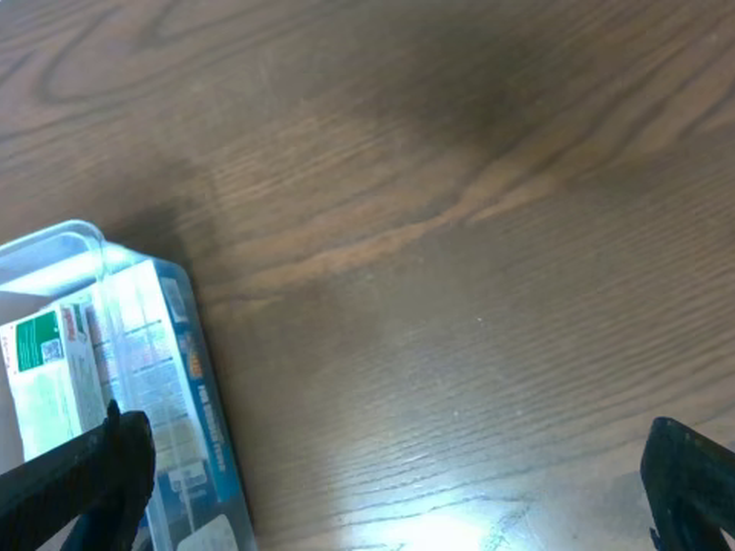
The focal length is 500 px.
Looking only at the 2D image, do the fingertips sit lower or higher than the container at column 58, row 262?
lower
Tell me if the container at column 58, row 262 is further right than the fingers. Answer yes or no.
no
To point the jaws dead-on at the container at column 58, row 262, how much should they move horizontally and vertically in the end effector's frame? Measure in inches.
left: 8.5; down: 2.1
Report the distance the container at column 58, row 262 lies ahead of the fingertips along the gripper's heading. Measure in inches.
8.4
